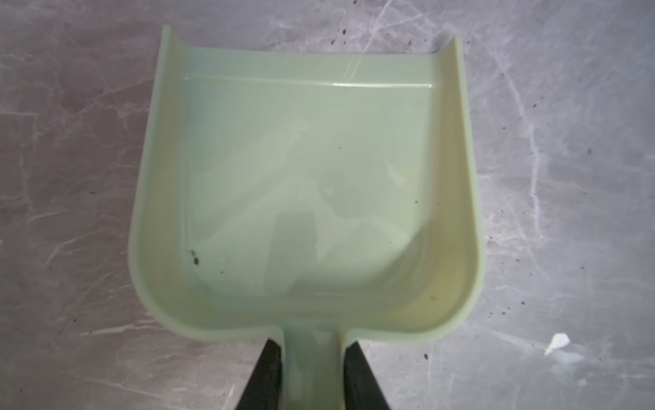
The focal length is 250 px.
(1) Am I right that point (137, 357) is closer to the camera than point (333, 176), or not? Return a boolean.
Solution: False
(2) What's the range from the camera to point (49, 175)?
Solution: 5.0 inches
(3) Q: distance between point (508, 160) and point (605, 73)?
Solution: 2.2 inches
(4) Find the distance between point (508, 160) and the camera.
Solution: 5.0 inches
